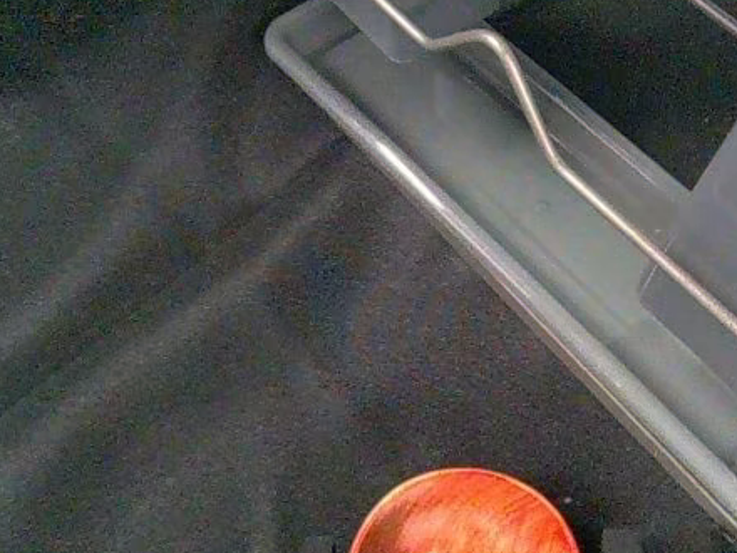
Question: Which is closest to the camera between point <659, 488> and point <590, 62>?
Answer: point <659, 488>

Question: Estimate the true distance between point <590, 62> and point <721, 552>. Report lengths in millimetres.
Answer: approximately 178 mm

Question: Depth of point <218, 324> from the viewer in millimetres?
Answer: approximately 220 mm

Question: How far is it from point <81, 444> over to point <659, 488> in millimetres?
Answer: approximately 175 mm

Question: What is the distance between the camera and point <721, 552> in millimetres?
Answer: approximately 175 mm

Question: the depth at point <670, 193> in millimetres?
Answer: approximately 212 mm

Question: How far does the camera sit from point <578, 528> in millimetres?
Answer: approximately 182 mm

